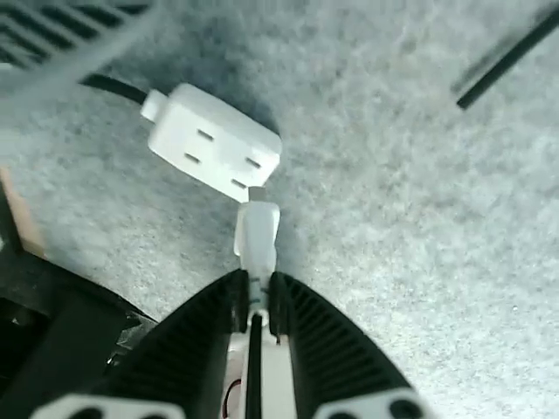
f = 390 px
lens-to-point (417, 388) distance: 28.8 cm
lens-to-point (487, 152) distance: 17.6 cm
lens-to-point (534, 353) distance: 26.4 cm
